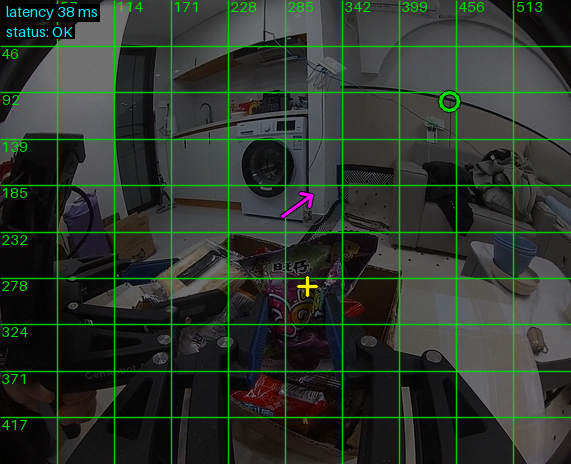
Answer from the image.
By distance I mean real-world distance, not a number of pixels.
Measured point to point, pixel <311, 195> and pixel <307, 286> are six feet apart.
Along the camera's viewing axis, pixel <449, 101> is six feet out.
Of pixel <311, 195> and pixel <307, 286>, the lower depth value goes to pixel <307, 286>.
